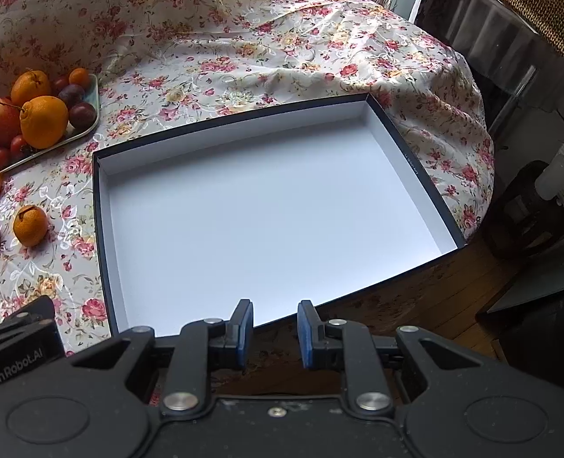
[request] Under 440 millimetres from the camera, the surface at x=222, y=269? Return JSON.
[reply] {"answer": true}
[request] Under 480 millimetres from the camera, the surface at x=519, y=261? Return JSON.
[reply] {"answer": false}
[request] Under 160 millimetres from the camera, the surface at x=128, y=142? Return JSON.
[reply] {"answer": false}
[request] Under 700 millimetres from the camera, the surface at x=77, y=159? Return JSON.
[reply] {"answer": true}
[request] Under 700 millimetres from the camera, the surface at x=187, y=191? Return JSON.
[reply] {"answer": true}
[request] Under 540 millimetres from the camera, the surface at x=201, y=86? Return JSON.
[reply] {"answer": true}
